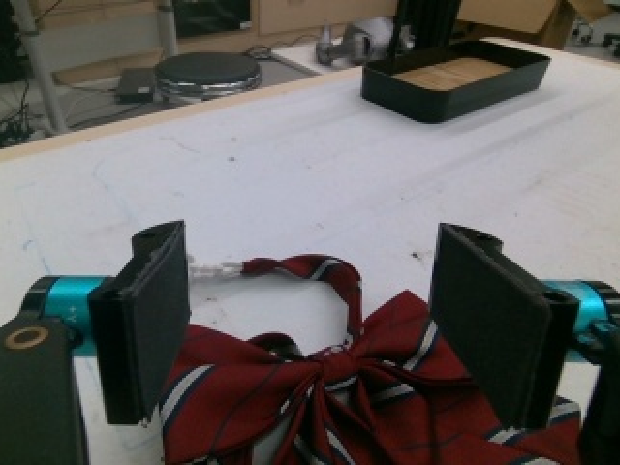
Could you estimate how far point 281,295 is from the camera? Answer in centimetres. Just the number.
21.0
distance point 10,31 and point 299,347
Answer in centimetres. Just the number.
259.9
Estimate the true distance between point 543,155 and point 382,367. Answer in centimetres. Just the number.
26.8
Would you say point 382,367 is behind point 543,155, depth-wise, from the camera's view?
No.
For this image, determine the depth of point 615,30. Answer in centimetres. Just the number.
359.1
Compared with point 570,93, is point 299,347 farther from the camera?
No.
